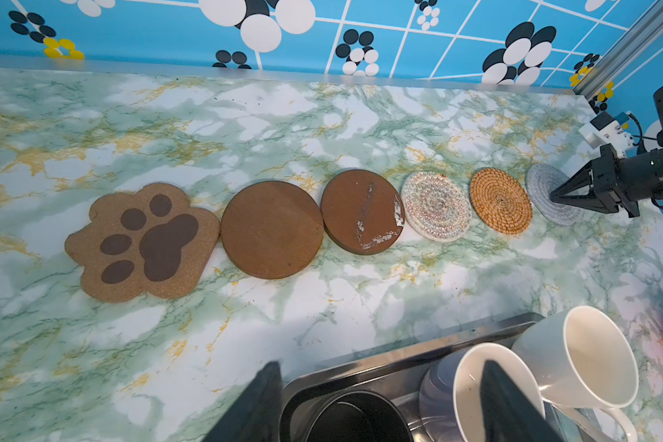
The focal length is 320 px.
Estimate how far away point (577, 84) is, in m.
0.77
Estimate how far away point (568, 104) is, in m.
0.69
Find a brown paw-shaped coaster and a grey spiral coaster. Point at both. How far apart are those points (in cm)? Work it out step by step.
Brown paw-shaped coaster: pixel (145, 243), depth ≈ 31.6 cm
Grey spiral coaster: pixel (546, 177), depth ≈ 54.6 cm
Difference across the image ≈ 51.9 cm
Depth difference = 54.6 − 31.6 = 23.0 cm
Straight-line distance = √(difference across the image² + depth difference²) = √(51.9² + 23.0²) = 56.8 cm
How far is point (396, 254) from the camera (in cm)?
40.0
